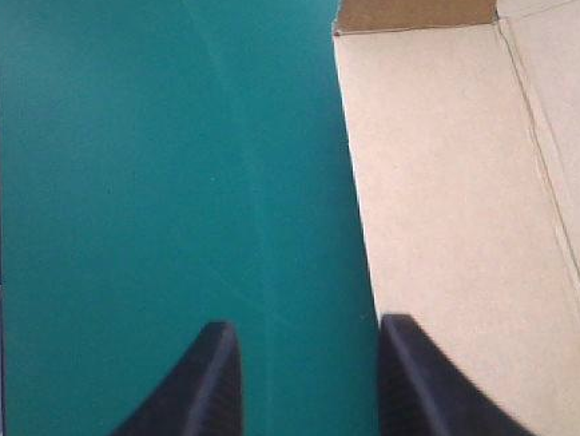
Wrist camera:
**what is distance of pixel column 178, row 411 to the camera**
8.7 cm.

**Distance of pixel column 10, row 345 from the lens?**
44.0 cm.

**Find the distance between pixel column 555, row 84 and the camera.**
35.2 cm.

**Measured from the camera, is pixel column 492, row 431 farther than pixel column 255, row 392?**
No.

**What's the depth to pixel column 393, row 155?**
35.6 cm.

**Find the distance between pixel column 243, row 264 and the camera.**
39.3 cm.

